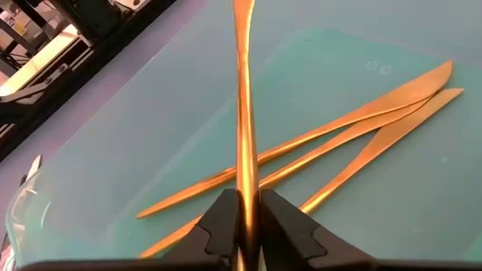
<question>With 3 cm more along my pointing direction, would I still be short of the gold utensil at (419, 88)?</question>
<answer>Yes</answer>
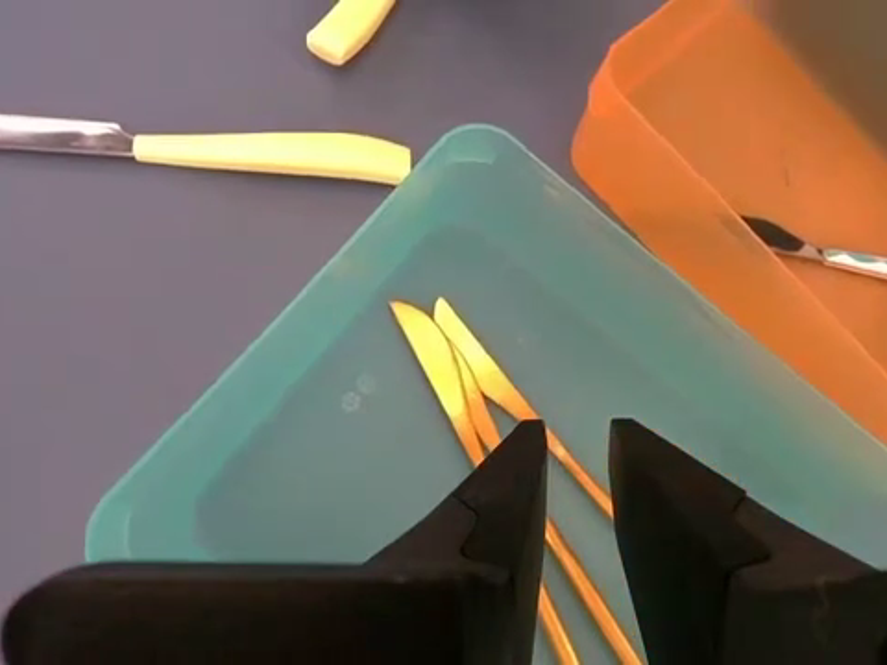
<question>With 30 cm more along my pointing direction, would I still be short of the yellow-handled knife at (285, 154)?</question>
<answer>No</answer>
